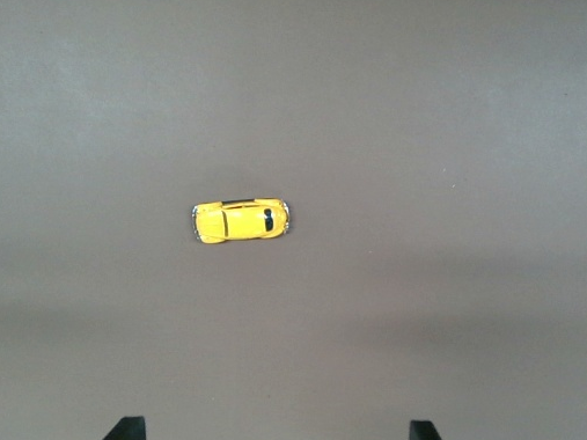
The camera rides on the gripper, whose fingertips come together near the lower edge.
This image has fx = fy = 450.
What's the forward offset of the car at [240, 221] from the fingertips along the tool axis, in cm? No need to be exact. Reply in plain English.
Along the gripper's pointing direction, the car at [240, 221] lies ahead of the fingertips by 35 cm.
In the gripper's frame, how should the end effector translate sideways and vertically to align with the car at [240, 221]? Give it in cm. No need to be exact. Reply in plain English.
Aligning the claw with the car at [240, 221] in the gripper frame takes 6 cm left and 7 cm up.
